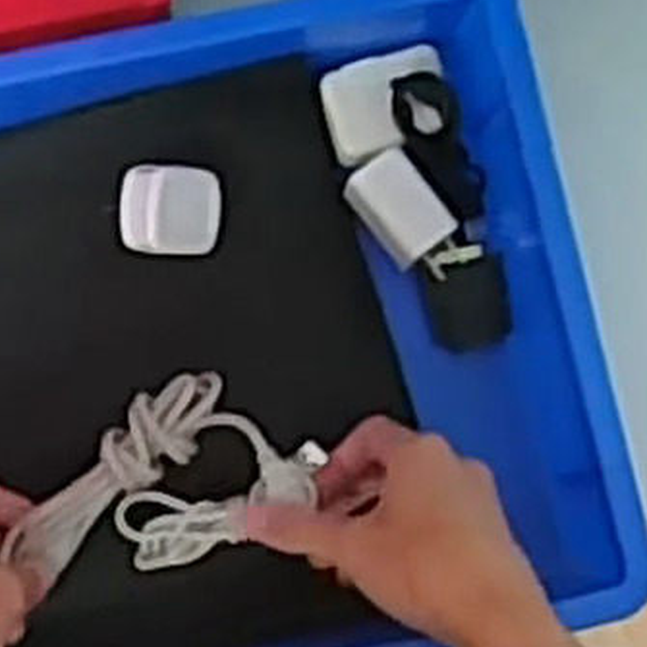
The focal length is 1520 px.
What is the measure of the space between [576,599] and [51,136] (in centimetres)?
32.0

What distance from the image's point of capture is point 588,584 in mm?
660

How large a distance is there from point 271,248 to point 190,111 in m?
0.076

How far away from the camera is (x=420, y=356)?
722 mm

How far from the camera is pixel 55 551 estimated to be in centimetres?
66.3

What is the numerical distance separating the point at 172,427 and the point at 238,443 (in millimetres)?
30

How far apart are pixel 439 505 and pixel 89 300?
0.711ft

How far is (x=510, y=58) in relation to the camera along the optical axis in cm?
67.3

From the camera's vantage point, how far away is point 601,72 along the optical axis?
2.585ft

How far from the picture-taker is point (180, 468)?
0.675 metres

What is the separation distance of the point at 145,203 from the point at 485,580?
0.232 m

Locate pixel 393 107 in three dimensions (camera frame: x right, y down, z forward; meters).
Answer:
(0.032, -0.099, 0.700)

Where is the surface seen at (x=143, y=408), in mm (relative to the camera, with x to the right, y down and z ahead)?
(-80, 38, 671)

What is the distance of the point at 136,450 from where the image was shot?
0.663 meters

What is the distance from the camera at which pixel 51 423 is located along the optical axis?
0.717m

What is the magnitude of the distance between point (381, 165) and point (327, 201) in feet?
0.135

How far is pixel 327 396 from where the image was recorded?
2.395 ft

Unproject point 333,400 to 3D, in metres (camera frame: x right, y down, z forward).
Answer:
(0.004, 0.037, 0.729)
